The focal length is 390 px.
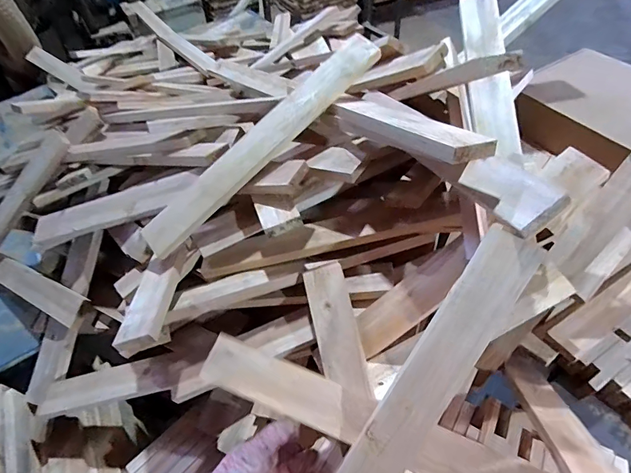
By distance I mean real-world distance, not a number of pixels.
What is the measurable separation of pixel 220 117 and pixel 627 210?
0.71m

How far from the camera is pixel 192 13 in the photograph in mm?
1780

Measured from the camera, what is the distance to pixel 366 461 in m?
0.43

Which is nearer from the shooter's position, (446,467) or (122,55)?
(446,467)

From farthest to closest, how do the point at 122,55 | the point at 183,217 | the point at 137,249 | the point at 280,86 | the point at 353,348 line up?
the point at 122,55 > the point at 280,86 > the point at 137,249 > the point at 183,217 > the point at 353,348

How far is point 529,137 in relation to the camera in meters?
0.79

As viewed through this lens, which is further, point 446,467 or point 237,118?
point 237,118

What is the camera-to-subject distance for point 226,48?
140.7cm

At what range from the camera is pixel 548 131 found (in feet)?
2.52

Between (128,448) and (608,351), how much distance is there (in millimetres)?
926

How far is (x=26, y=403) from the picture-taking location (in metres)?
0.76

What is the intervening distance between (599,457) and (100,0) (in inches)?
89.50

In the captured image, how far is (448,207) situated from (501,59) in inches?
8.51

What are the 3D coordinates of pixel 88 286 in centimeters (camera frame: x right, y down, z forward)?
(-47.1, 10.4, 80.1)

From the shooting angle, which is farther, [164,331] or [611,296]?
[611,296]

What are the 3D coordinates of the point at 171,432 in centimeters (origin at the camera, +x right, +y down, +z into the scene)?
(-24.9, 33.8, 66.4)

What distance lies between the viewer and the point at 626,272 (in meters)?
0.74

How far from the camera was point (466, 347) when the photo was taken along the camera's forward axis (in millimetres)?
415

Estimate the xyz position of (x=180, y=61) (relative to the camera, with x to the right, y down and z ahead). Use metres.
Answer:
(-0.484, -0.628, 1.384)

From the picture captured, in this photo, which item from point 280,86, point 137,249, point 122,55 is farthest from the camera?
point 122,55

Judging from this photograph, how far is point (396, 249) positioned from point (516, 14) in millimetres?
514

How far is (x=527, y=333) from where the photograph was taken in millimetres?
675

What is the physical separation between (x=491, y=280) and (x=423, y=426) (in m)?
0.18
